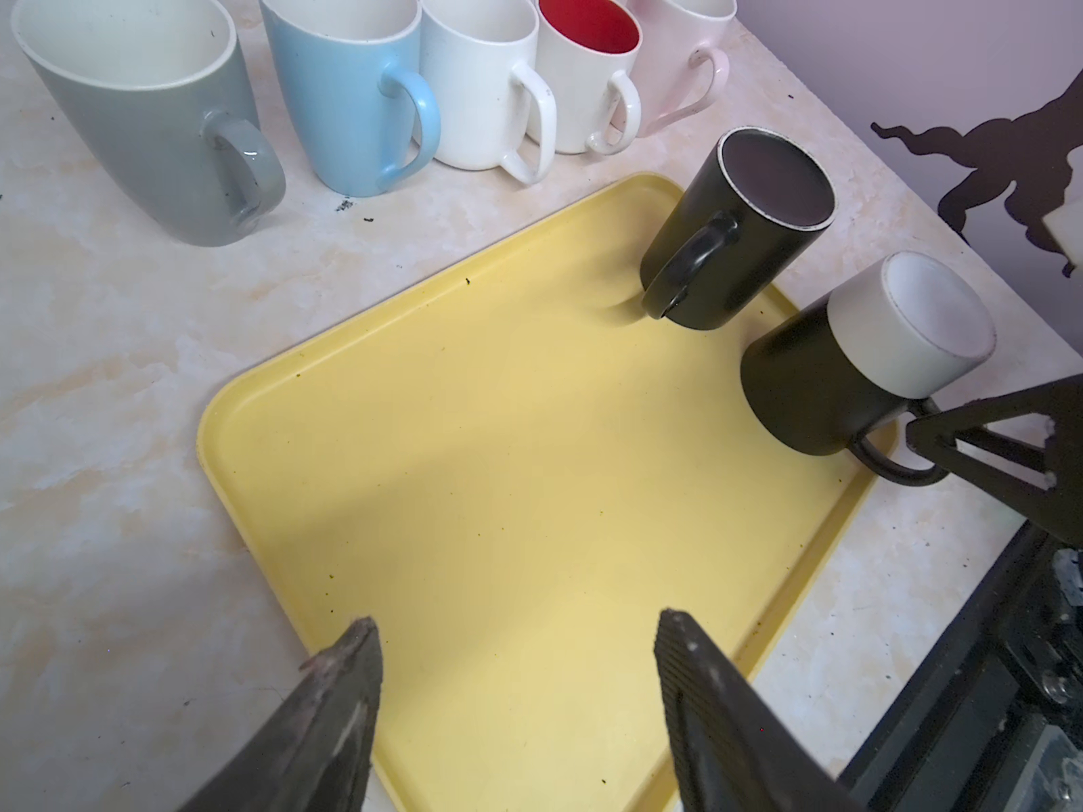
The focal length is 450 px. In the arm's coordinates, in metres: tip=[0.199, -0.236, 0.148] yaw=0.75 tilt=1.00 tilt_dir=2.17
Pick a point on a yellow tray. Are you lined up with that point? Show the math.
Yellow tray: at (499, 469)
Spot straight below the gripper: (451, 655)
Gap right in the image ≈ 0.020 m
Gap up in the image ≈ 0.085 m
Image right, in the arm's axes = (cos(yaw), sin(yaw)) = (cos(0.75), sin(0.75)) = (0.732, 0.682)
Image up, in the arm's axes = (-sin(yaw), cos(yaw)) = (-0.682, 0.732)
Move = gap right × image right + gap up × image up = 0.020 × (0.732, 0.682) + 0.085 × (-0.682, 0.732) = (-0.043, 0.076) m
New position = tip + move = (0.199, -0.236) + (-0.043, 0.076) = (0.156, -0.160) m
Distance to move = √((-0.043)² + 0.076²) = 0.087 m
Lined up (within 0.02 m)? 0.087 ≥ 0.02, so no
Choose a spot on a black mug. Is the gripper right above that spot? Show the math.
Black mug: at (756, 207)
Spot straight below the gripper: (451, 655)
Gap right in the image ≈ 0.143 m
Gap up in the image ≈ 0.200 m
Image right, in the arm's axes = (cos(yaw), sin(yaw)) = (cos(0.75), sin(0.75)) = (0.732, 0.682)
Image up, in the arm's axes = (-sin(yaw), cos(yaw)) = (-0.682, 0.732)
Move = gap right × image right + gap up × image up = 0.143 × (0.732, 0.682) + 0.200 × (-0.682, 0.732) = (-0.032, 0.244) m
New position = tip + move = (0.199, -0.236) + (-0.032, 0.244) = (0.167, 0.008) m
Distance to move = √((-0.032)² + 0.244²) = 0.246 m
Lined up (within 0.02 m)? 0.246 ≥ 0.02, so no
